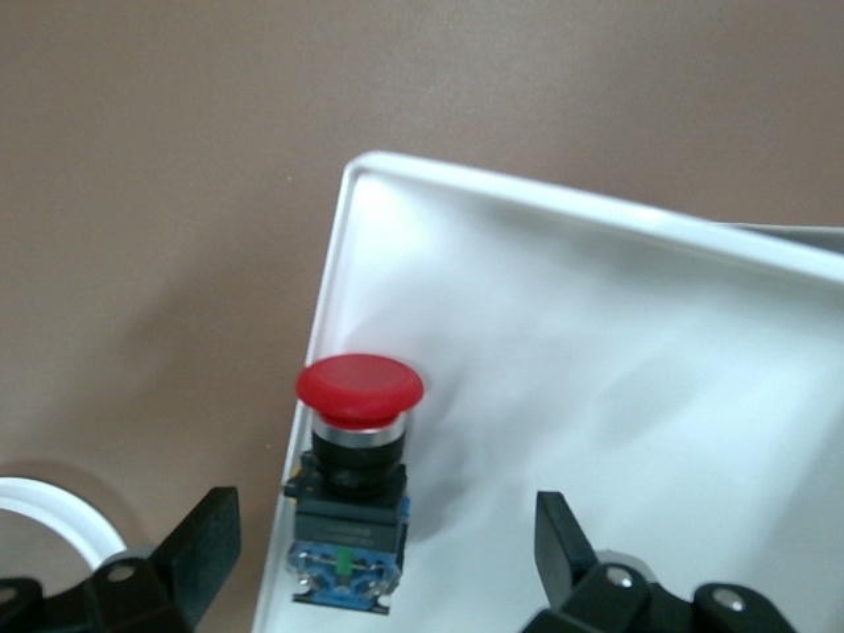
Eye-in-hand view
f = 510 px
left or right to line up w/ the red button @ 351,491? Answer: left
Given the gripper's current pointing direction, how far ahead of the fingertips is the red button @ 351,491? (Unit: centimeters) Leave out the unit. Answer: 1.5
